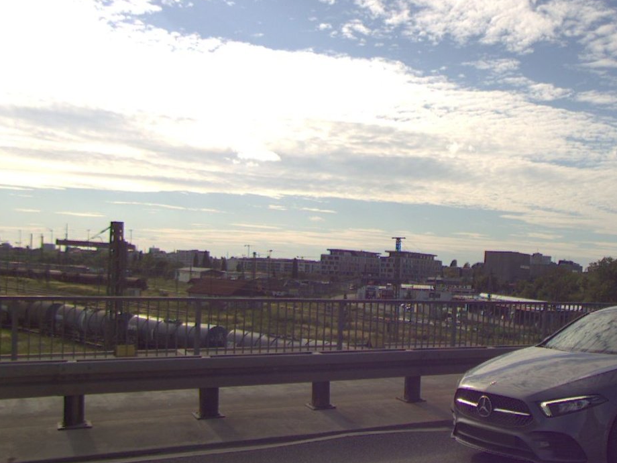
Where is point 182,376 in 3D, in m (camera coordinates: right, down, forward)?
(-1.26, 1.40, 6.70)

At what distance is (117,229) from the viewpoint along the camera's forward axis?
2641 cm

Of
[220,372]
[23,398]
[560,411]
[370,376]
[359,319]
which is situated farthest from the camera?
[359,319]

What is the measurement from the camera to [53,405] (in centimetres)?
715

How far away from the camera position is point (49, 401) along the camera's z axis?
732 centimetres

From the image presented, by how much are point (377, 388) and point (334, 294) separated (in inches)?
100

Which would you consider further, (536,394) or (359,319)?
(359,319)

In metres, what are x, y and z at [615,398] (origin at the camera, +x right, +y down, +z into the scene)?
(2.50, 1.30, 5.05)

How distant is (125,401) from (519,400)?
4314 mm

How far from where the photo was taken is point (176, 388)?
8.06 m

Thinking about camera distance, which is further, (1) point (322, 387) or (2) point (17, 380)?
(1) point (322, 387)

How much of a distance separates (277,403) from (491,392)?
2.85 meters

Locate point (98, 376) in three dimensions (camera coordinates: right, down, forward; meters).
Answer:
(-2.01, 1.36, 6.54)

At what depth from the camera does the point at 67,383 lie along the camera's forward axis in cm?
632

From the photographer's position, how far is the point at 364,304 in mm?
11037

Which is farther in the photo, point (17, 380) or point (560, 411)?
point (17, 380)

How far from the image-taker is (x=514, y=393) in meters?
5.47

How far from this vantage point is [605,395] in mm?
5026

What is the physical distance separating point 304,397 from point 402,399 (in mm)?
1214

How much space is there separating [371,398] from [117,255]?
2023 cm

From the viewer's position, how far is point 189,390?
795 cm

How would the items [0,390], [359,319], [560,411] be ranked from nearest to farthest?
[560,411] → [0,390] → [359,319]

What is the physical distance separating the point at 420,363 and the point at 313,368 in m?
1.43
